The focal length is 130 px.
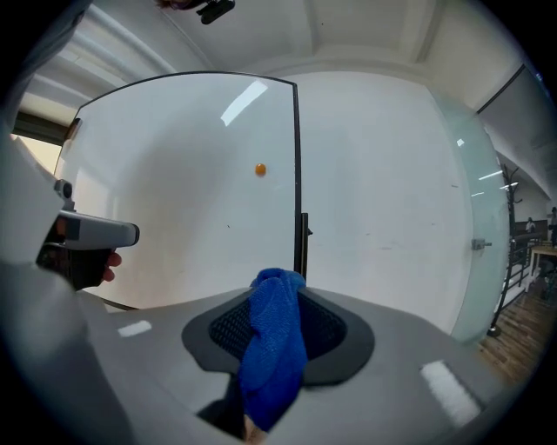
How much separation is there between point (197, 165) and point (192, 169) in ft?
0.06

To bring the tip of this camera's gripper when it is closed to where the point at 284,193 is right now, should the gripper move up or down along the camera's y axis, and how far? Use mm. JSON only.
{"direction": "up", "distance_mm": 133}

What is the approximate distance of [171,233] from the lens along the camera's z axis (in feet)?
0.96

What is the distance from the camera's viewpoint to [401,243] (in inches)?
25.51

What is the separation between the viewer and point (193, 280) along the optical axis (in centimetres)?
30.4

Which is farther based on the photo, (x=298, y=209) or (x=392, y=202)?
(x=392, y=202)

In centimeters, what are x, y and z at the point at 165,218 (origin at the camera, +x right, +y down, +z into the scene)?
(-31.0, -0.4, 29.0)

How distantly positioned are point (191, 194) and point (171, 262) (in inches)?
7.64

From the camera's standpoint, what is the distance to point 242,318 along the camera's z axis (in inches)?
2.92

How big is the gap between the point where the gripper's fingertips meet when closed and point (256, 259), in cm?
26.4

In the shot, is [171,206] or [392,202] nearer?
[171,206]

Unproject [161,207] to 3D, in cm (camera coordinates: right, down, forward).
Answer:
(-32.6, -3.5, 28.7)

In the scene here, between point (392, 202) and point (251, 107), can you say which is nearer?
point (251, 107)

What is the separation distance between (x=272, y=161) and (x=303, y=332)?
1.324ft

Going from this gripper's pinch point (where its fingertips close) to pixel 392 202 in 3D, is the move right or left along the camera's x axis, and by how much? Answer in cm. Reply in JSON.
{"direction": "right", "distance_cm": 68.1}

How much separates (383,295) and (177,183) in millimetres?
1130

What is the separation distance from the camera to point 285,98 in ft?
1.35

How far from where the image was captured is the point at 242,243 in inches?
13.69

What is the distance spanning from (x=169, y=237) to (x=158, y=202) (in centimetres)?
10.1

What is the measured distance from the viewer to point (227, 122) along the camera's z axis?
0.35m

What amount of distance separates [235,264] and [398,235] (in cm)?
89.9

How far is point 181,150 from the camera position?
0.30 m

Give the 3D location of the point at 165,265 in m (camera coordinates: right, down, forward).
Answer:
(-0.315, 0.125, 0.283)

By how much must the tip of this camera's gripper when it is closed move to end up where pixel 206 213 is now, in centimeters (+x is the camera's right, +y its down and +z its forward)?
(-19.0, -7.1, 21.7)

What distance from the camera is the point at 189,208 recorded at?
0.31 meters
